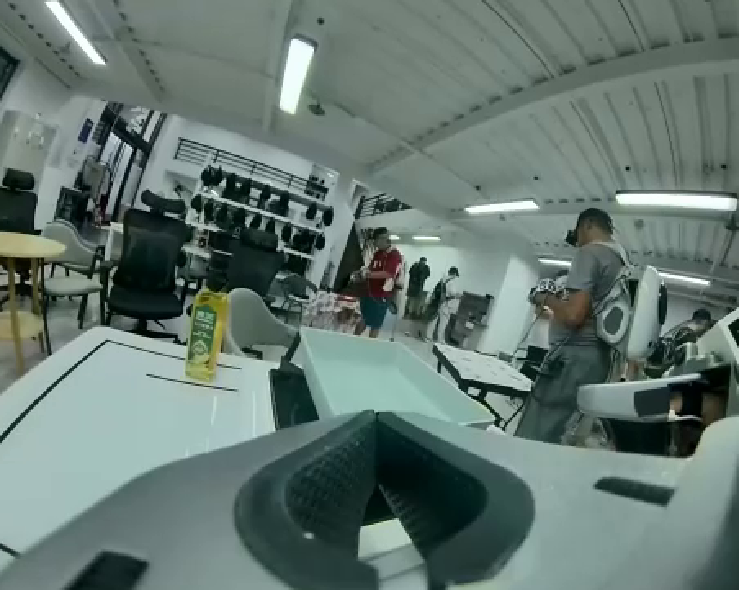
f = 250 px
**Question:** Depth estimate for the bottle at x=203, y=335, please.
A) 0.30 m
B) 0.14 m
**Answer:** A)

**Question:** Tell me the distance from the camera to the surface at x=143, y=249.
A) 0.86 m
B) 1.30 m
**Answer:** B)

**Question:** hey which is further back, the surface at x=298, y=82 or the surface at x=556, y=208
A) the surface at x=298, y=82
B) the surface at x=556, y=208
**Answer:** B)

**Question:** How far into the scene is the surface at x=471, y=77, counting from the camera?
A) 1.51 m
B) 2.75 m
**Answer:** A)

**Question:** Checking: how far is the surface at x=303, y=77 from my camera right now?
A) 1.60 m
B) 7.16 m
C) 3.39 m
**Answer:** A)

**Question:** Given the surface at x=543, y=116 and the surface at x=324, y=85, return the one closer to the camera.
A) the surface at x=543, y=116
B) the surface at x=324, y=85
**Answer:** A)

